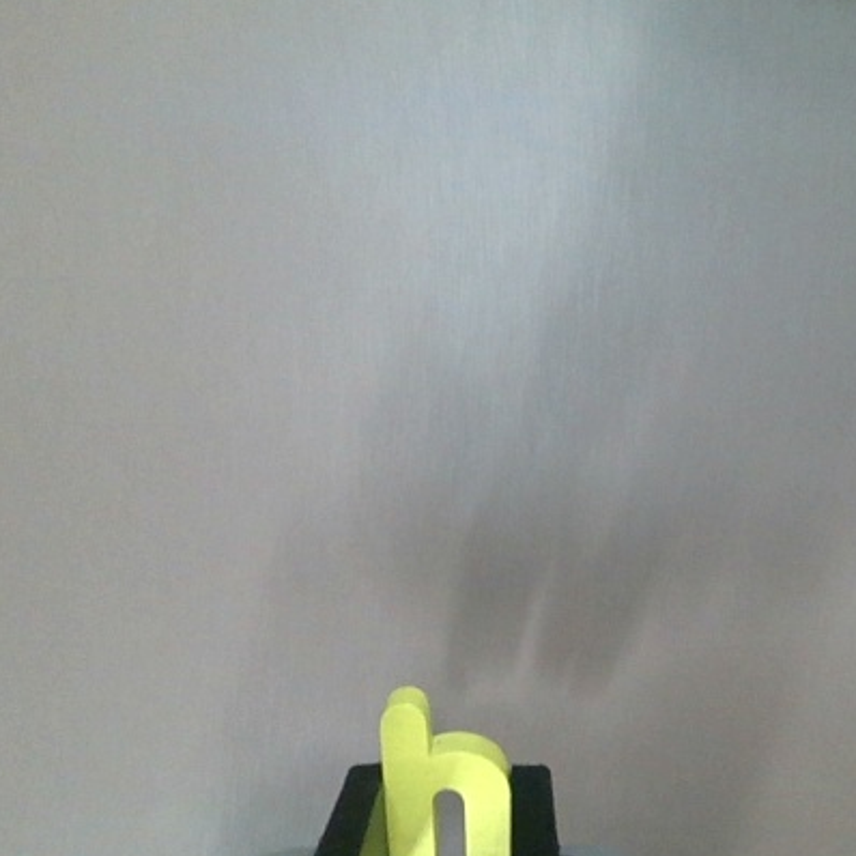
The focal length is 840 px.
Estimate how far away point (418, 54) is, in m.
0.190
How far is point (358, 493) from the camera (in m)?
0.196
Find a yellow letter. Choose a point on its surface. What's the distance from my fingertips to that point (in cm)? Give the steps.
Where the fingertips would meet: at (448, 807), depth ≈ 16.4 cm
Yellow letter: at (459, 760), depth ≈ 14.3 cm
Ahead = object depth - fingertip depth = 14.3 - 16.4 = -2.1 cm
Right of the fingertips ≈ 0.3 cm
Down from the fingertips ≈ -1.6 cm
Distance = √(ahead² + right² + down²) = √((-2.1)² + 0.3² + (-1.6)²) = 2.7 cm
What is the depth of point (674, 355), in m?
0.193
